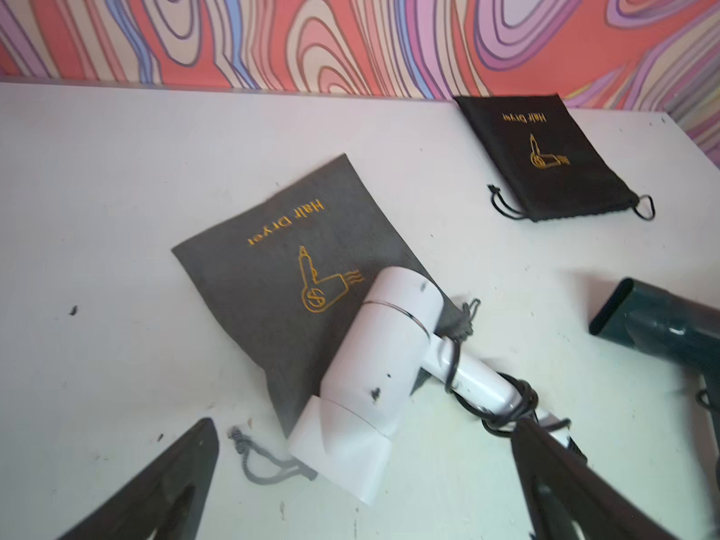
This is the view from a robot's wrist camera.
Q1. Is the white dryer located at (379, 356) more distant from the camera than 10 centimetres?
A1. Yes

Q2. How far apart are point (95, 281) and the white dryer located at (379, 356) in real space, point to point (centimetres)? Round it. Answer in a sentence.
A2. The direct distance between point (95, 281) and the white dryer located at (379, 356) works out to 27 centimetres.

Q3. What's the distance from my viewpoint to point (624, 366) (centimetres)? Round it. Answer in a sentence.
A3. The estimated depth of point (624, 366) from the camera is 33 centimetres.

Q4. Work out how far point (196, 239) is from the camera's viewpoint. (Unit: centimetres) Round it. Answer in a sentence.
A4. Seen from the camera, point (196, 239) lies at a depth of 31 centimetres.

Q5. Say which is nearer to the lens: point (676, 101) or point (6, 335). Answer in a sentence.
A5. Of point (676, 101) and point (6, 335), the lower depth value goes to point (6, 335).

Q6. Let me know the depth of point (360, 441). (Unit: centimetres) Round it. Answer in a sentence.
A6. The distance between the lens and point (360, 441) is 21 centimetres.

